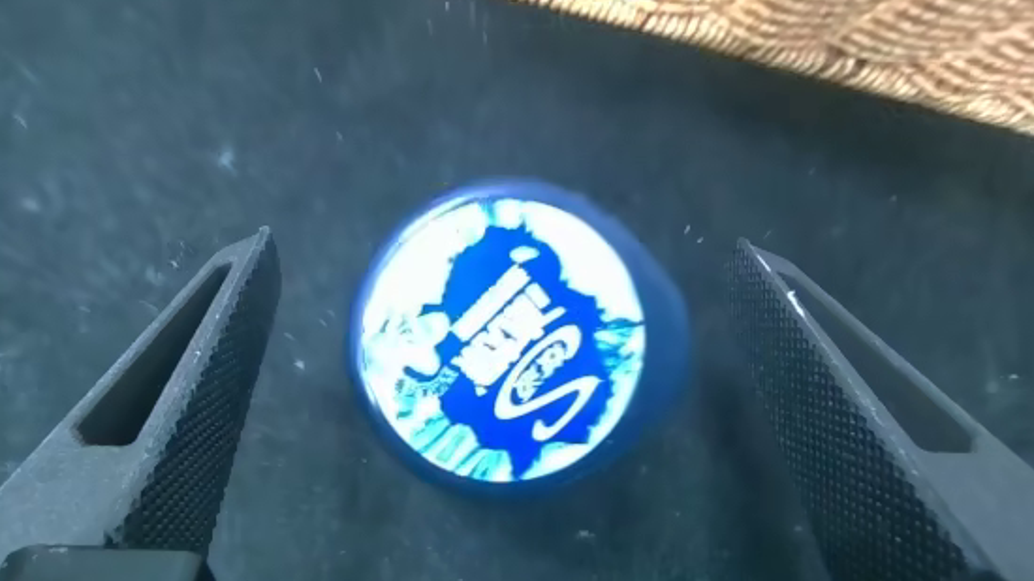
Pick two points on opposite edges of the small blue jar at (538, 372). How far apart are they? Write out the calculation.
Actual size ~ 4.5 cm
Edge pixels: (410, 220), (609, 457)
Size in the image = sqrt((609 - 410)**2 + (457 - 220)**2) = 309 px
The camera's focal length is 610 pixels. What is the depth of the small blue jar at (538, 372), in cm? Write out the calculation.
Distance from the camera = focal length * actual size / size in the image = 610 * 4.5 / 309 = 8.9 cm
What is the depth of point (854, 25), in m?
0.160
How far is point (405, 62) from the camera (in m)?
0.174
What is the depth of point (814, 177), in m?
0.177
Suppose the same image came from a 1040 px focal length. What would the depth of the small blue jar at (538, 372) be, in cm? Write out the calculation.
Distance from the camera = focal length * actual size / size in the image = 1040 * 4.5 / 309 = 15.1 cm
